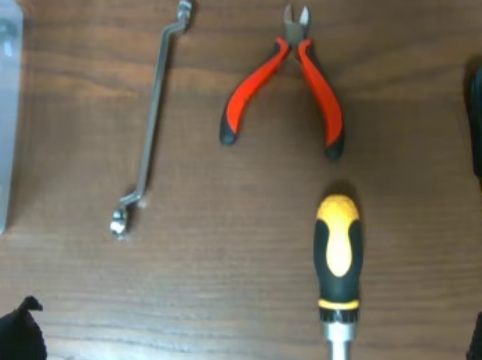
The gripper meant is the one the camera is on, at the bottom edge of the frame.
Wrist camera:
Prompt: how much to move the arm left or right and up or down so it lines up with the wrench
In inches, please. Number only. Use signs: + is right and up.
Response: (-1.9, +2.1)

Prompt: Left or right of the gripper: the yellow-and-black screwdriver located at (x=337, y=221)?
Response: right

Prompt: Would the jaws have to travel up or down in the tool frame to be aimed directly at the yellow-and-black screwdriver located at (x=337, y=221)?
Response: down

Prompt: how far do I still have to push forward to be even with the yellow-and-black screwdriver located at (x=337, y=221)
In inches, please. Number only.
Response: 6.3

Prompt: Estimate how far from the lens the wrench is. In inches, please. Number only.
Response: 12.2

